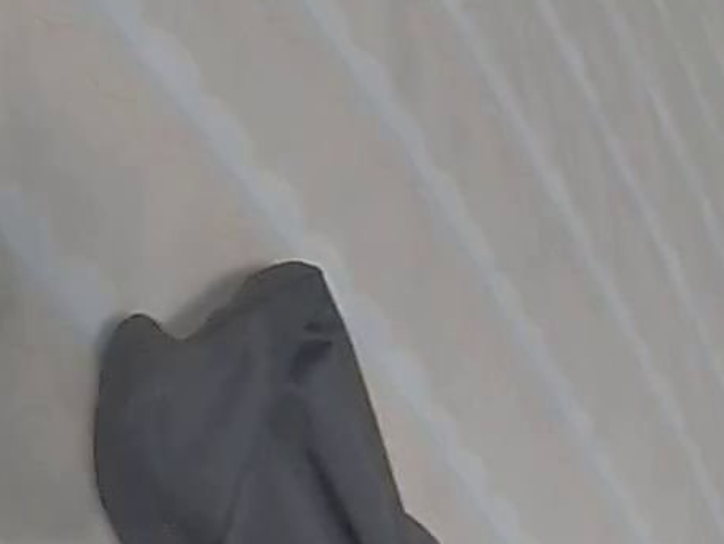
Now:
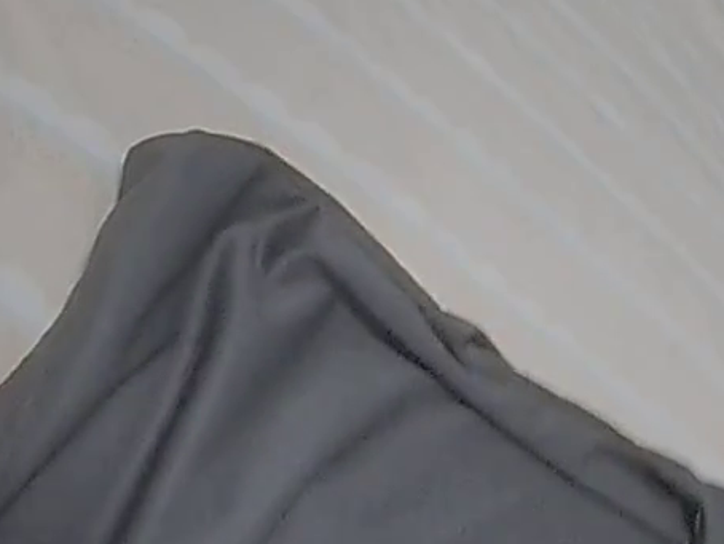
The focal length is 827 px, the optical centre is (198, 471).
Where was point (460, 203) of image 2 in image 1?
[471, 370]
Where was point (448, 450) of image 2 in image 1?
out of view
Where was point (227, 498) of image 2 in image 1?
out of view
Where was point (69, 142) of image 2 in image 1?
out of view
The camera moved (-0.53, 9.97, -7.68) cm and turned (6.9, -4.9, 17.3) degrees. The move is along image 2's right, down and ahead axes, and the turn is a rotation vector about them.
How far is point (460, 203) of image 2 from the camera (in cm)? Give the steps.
In image 1: (471, 370)
Lens distortion: too large to triangulate
Depth by eye ~ 40.5 cm
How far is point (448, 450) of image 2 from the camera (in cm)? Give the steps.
In image 1: out of view, so can't triangulate
Depth by eye ~ 34.8 cm
